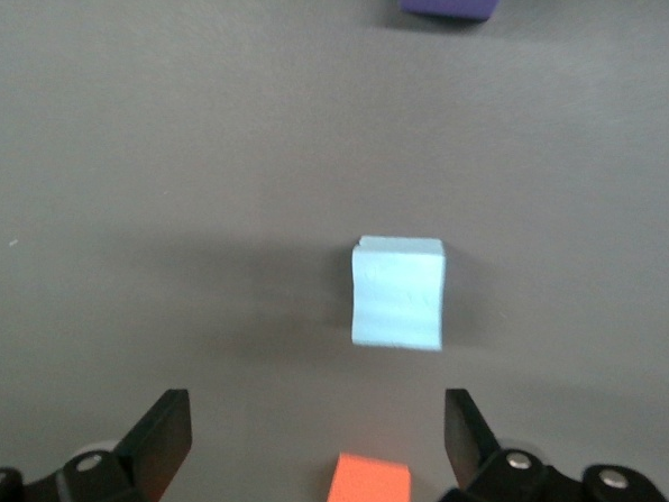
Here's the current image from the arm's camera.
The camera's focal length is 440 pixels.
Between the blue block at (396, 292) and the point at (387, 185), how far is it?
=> They're about 9.1 centimetres apart.
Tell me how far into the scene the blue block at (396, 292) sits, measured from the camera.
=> Around 27.3 centimetres.
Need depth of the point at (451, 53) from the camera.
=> About 30.0 centimetres from the camera.
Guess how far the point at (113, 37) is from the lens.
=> 34.0 centimetres from the camera.
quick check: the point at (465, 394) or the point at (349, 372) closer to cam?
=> The closer one is the point at (465, 394).
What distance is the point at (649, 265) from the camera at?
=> 30.3 centimetres or so.
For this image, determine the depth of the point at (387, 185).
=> That's 32.5 centimetres.
